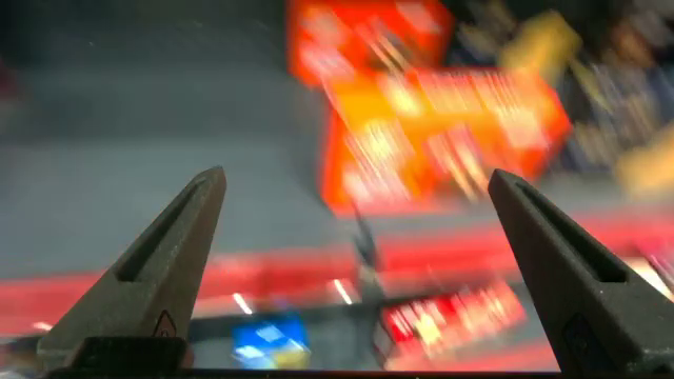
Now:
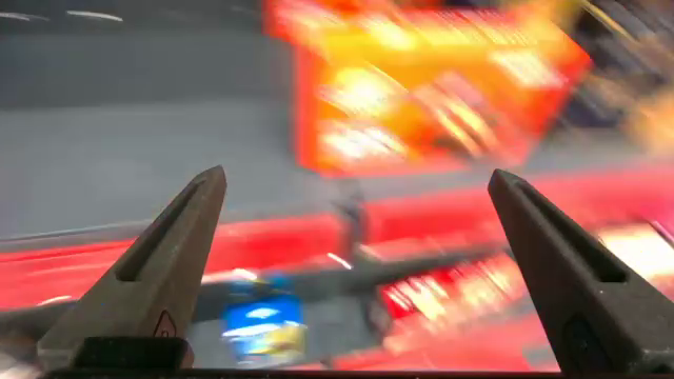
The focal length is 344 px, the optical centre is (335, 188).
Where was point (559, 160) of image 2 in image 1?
hidden
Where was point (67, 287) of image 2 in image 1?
hidden
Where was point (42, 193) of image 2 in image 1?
hidden
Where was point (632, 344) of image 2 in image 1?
on the gripper
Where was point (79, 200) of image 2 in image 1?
hidden
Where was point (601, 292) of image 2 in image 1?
on the gripper
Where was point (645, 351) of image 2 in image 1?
on the gripper
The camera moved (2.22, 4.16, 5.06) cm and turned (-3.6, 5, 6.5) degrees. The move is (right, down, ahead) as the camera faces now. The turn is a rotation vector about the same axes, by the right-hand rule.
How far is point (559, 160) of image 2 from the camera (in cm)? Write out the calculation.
In image 1: hidden, so can't triangulate
Estimated depth ≈ 27.7 cm
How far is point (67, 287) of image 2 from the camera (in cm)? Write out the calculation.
In image 1: hidden, so can't triangulate
Estimated depth ≈ 21.6 cm
